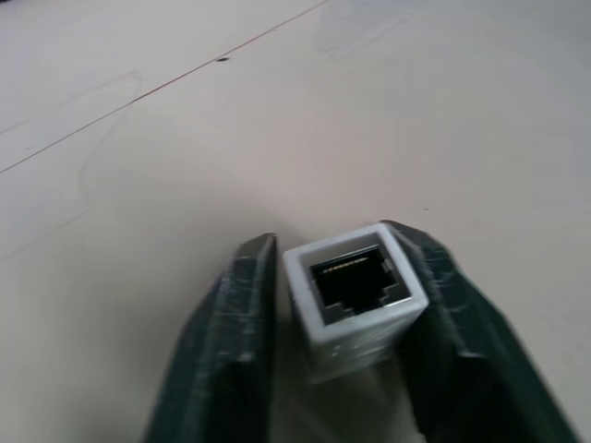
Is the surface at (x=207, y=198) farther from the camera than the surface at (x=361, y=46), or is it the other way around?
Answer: surface at (x=361, y=46)
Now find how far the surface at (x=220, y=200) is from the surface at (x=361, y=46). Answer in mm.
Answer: 106
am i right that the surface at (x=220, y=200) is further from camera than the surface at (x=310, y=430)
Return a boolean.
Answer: True
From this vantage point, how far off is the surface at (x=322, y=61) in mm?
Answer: 164
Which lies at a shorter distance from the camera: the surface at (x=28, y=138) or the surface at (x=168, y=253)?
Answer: surface at (x=168, y=253)
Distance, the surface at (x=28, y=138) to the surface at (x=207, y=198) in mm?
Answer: 91
